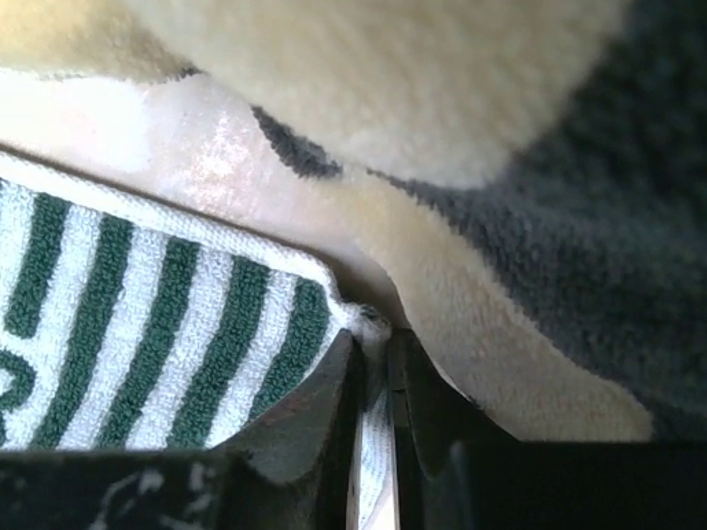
Can you tell how far the spot at pixel (13,3) is from the camera (cm)?
From the lens, the spot at pixel (13,3) is about 6.5 cm away.
Judging from the image, how far is the spot at pixel (214,176) from the spot at pixel (117,316) (cm)?
The segment joining the spot at pixel (214,176) and the spot at pixel (117,316) has a length of 4.3 cm.
Camera-to-spot at pixel (455,346) range (cm)?
The z-distance from the camera to the spot at pixel (455,346) is 8.8 cm.
Give the 3D distance separating the spot at pixel (400,228) and the spot at pixel (455,346). Answer in cm.
The direct distance between the spot at pixel (400,228) and the spot at pixel (455,346) works out to 2.3 cm.
Quick one: depth of the spot at pixel (214,176) (cm)?
The spot at pixel (214,176) lies at roughly 14.4 cm from the camera.
How far does the spot at pixel (400,228) lie from the point of view of this shot (cm)?
From where the picture was taken, the spot at pixel (400,228) is about 7.7 cm away.
What depth does the camera see the spot at pixel (692,500) at (cm)?
Relative to the camera, the spot at pixel (692,500) sits at a depth of 3.1 cm.
